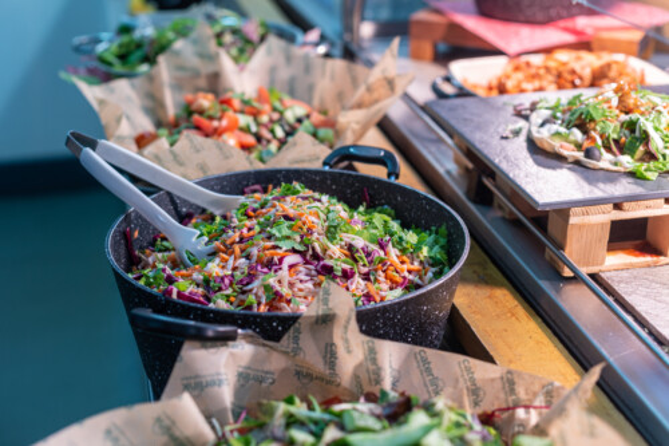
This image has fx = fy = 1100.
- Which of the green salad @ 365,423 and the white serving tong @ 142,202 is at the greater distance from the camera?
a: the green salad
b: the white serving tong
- b
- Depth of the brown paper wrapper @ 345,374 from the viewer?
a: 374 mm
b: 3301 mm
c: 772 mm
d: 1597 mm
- c
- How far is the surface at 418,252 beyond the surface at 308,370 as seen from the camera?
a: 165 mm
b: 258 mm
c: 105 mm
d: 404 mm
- a
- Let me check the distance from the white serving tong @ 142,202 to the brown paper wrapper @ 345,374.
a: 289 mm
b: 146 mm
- a
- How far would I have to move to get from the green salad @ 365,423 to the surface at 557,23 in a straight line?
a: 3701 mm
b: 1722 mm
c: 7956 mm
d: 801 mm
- d
